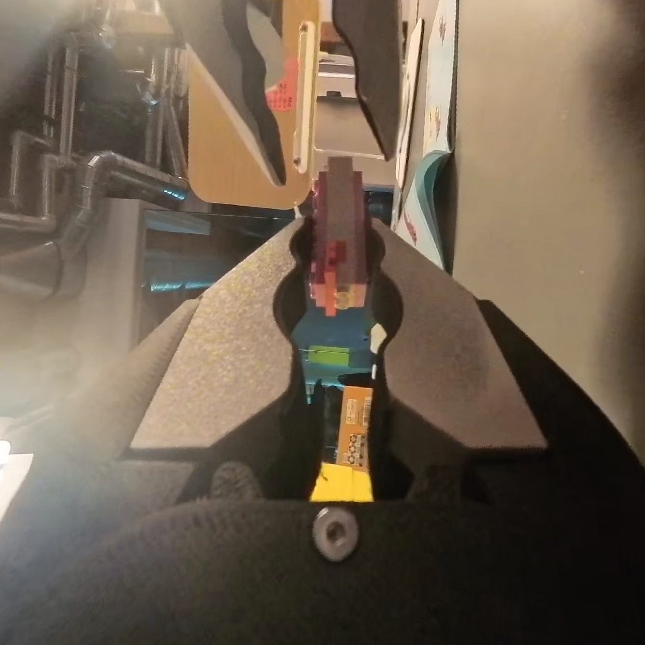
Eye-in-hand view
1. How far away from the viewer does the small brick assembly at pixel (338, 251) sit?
Its depth is about 12.5 centimetres.
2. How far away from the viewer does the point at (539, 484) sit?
Its depth is about 6.2 centimetres.
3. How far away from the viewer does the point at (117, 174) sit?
Its depth is about 295.1 centimetres.
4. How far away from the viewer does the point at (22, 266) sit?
Its depth is about 257.5 centimetres.
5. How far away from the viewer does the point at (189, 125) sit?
Its depth is about 64.8 centimetres.
